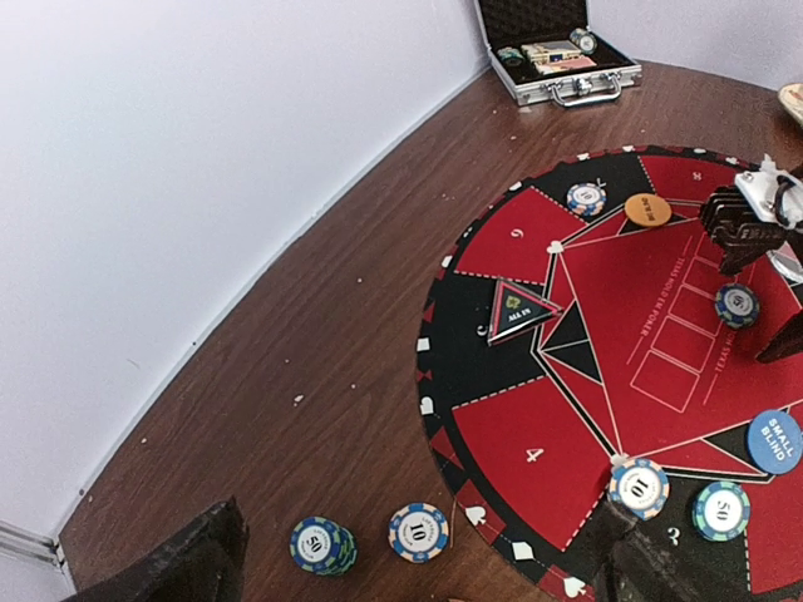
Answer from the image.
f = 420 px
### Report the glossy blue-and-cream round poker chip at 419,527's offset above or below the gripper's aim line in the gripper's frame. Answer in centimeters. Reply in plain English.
The gripper's vertical error to the glossy blue-and-cream round poker chip at 419,527, expressed in its own frame, is 14.9 centimeters down.

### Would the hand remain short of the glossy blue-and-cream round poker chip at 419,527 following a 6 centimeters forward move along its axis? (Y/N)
Y

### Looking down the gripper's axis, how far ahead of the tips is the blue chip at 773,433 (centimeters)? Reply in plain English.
The blue chip at 773,433 lies ahead of the gripper tips, along the gripper axis, by 10.1 centimeters.

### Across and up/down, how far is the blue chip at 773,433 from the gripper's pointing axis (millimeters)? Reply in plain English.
The in-plane displacement from the gripper axis to the blue chip at 773,433 amounts to 252 millimeters to the right and 79 millimeters down.

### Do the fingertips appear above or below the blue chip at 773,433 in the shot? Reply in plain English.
In the shot, the fingertips are below the blue chip at 773,433.

